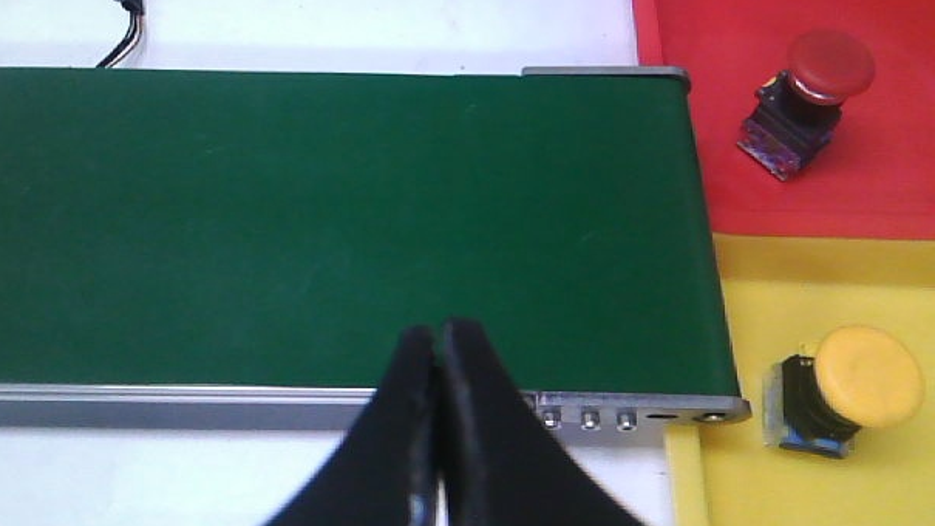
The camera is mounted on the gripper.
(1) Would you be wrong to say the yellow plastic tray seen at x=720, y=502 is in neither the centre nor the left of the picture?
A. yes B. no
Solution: B
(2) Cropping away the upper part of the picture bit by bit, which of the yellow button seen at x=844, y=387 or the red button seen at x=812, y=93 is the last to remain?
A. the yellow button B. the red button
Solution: A
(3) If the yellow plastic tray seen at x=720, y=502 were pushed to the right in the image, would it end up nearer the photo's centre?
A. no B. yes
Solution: A
